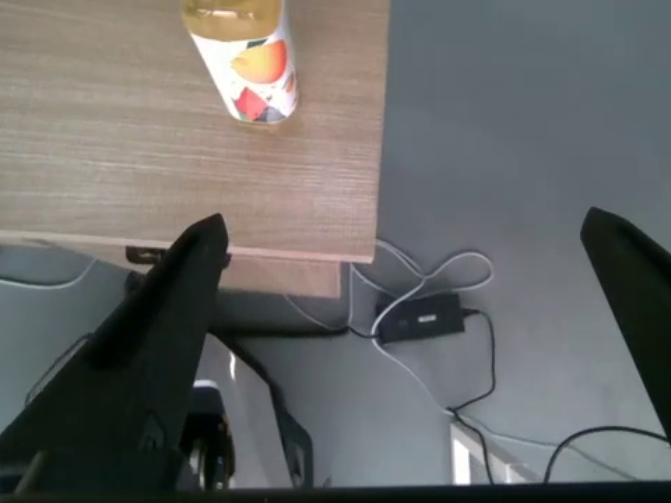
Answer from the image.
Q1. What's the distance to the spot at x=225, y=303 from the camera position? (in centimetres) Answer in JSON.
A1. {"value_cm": 107.6}

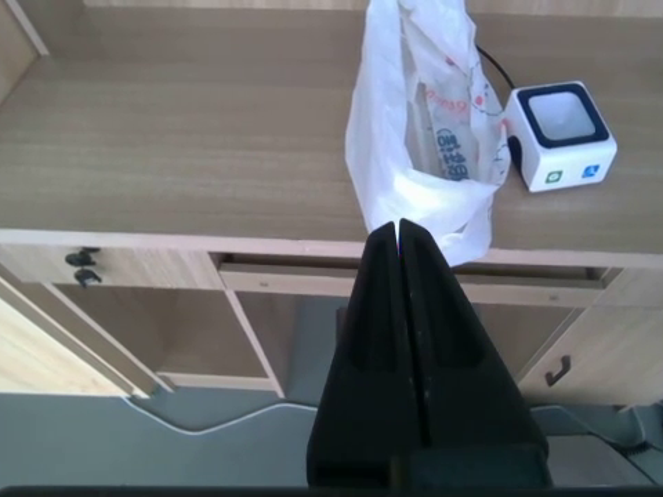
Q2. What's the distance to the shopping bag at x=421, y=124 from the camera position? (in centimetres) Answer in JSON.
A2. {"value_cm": 59.4}

